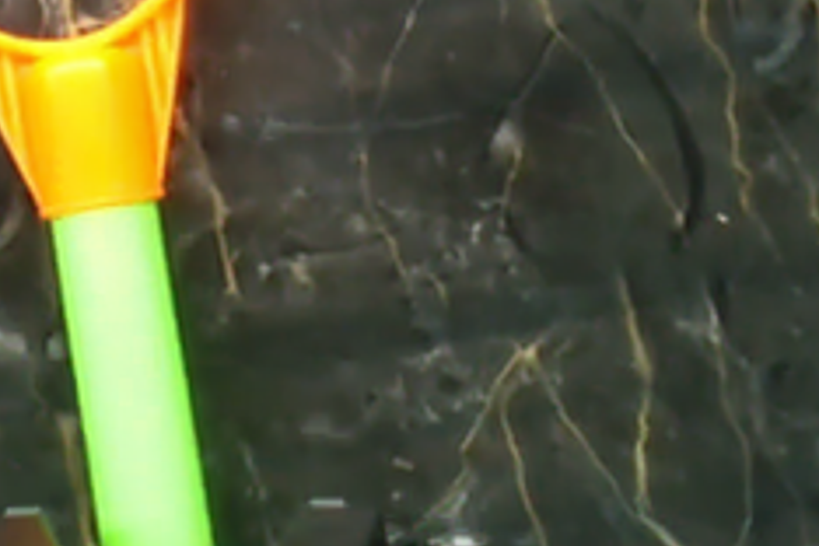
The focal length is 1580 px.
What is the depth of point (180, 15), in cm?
28.4
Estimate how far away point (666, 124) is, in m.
0.29
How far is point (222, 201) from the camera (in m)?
0.29
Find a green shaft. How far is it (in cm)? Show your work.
Position in the image: (124, 334)
Edges: (82, 409), (185, 393)
Size in the image = √((185 − 82)² + (409 − 393)²) = 104 px
True size ≈ 1.8 cm
Depth = focal length × true size ÷ size in the image = 1580 × 1.8 ÷ 104 = 27.3 cm
